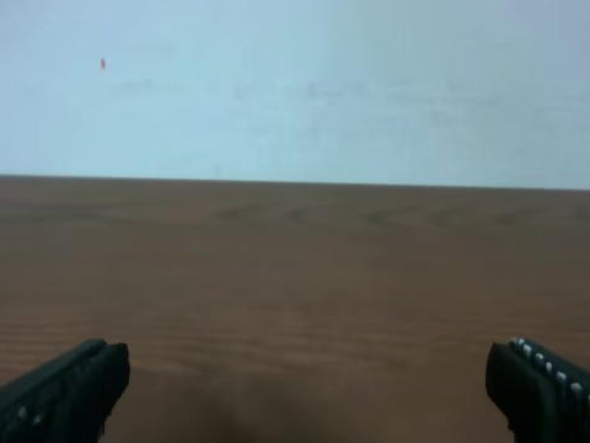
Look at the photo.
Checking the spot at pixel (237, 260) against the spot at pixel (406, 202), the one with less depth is the spot at pixel (237, 260).
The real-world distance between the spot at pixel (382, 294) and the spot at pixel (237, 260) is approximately 170 mm.
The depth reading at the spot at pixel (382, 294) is 429 mm.
